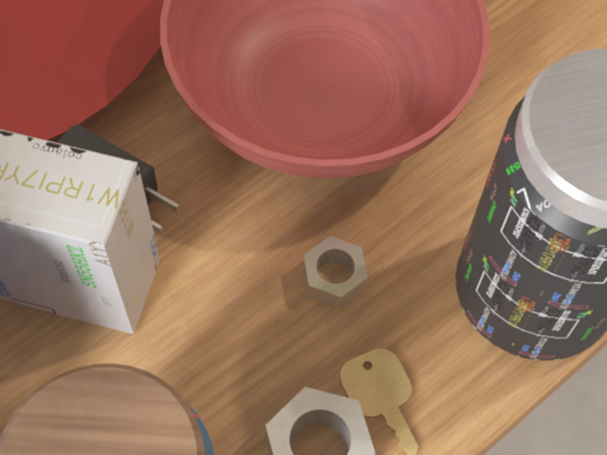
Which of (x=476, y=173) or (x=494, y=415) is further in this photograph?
(x=476, y=173)

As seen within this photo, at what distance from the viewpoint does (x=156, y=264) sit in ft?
1.509

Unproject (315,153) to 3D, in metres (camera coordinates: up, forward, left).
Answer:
(0.035, 0.487, -0.006)

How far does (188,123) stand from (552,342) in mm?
198

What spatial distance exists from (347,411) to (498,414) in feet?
0.222

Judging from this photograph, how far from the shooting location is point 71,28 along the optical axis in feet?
1.703

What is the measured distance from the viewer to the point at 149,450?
31.3cm

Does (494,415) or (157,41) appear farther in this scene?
(157,41)

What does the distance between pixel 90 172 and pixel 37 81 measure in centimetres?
13.3

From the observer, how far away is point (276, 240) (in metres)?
0.472

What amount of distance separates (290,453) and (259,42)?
0.211 meters

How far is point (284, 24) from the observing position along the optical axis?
52.1 centimetres

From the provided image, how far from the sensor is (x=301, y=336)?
1.480 feet

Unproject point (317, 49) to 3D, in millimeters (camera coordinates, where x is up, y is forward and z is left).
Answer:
(88, 516, -7)

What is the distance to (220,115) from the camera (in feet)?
1.581

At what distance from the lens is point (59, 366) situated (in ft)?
1.453

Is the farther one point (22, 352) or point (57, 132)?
point (57, 132)
